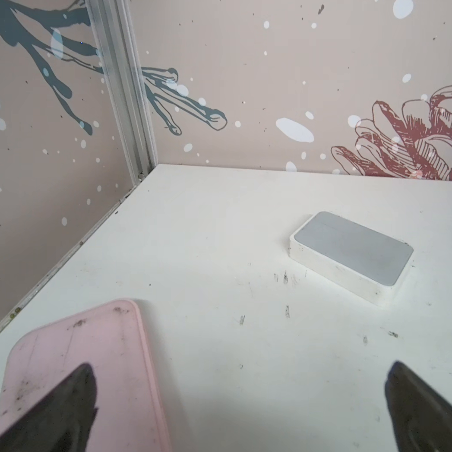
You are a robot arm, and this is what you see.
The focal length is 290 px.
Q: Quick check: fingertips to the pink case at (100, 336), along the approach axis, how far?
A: 0.083 metres.
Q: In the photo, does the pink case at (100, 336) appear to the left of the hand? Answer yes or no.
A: Yes
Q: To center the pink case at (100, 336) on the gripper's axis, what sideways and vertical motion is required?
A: Left 0.097 metres, down 0.079 metres.
